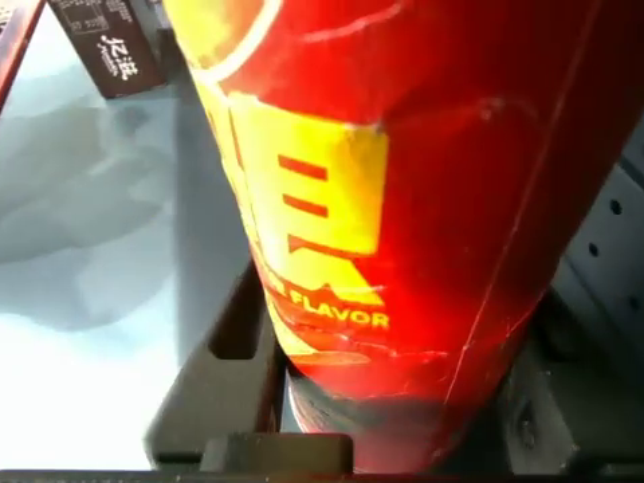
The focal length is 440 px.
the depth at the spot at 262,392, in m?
0.076 m
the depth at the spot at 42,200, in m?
0.277 m
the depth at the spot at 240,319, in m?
0.092 m
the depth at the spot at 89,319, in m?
0.218 m
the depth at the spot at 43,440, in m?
0.184 m
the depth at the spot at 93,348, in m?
0.208 m
